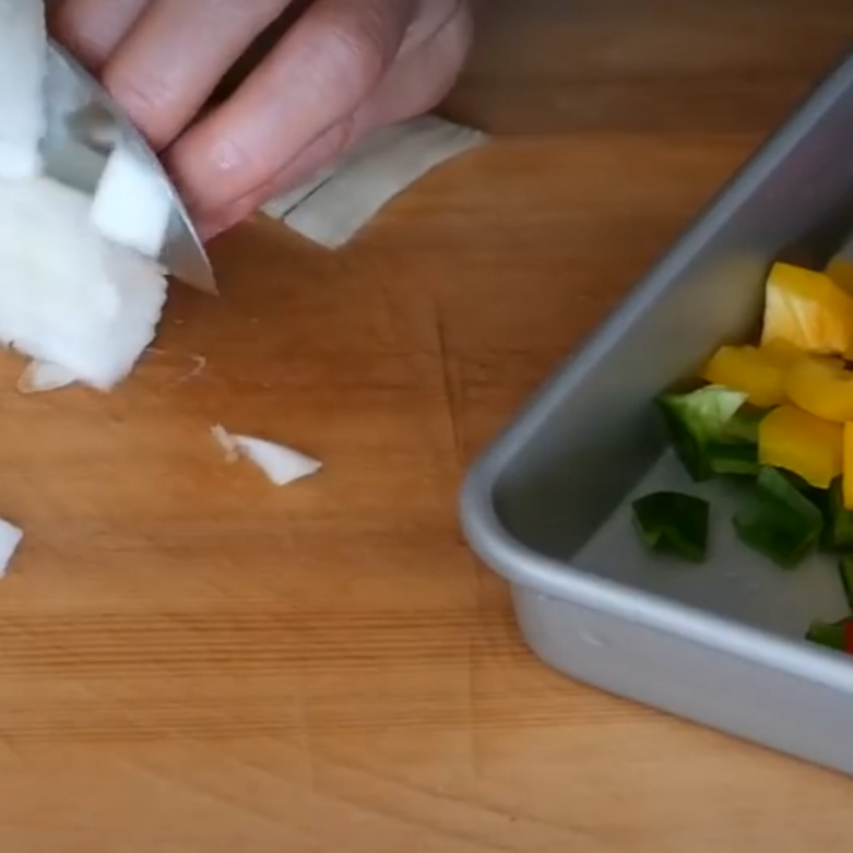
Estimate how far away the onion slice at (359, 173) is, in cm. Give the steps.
Opposite edges: (261, 208), (484, 135)
Physical size ≈ 5.5 cm
Size in pixels = √((484 - 261)² + (208 - 135)²) = 235 px
Focal length ≈ 3140 px
Distance = focal length · physical size / size in pixels = 3140 · 5.5 / 235 = 73.5 cm
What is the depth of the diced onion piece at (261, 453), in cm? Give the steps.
Opposite edges: (211, 428), (313, 472)
Physical size ≈ 2.4 cm
Size in pixels = √((313 - 211)² + (472 - 428)²) = 111 px
Distance = focal length · physical size / size in pixels = 3140 · 2.4 / 111 = 67.9 cm
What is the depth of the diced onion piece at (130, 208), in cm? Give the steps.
Opposite edges: (150, 166), (117, 242)
Physical size ≈ 1.8 cm
Size in pixels = √((150 - 117)² + (242 - 166)²) = 83 px
Distance = focal length · physical size / size in pixels = 3140 · 1.8 / 83 = 68.1 cm
